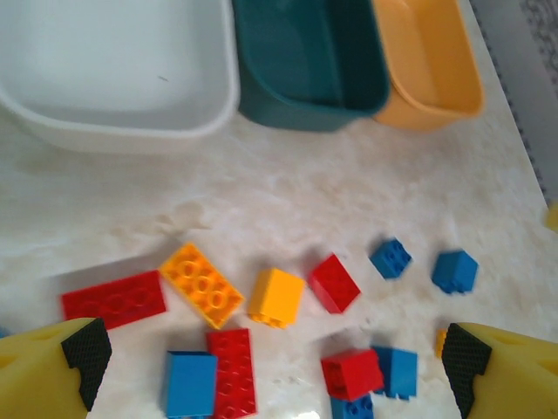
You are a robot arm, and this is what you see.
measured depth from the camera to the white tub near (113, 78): 29.3 cm
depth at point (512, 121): 57.7 cm
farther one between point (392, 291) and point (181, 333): Point (392, 291)
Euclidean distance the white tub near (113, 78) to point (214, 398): 26.8 cm
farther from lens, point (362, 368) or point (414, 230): Point (414, 230)
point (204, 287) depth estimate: 26.5 cm
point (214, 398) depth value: 23.7 cm
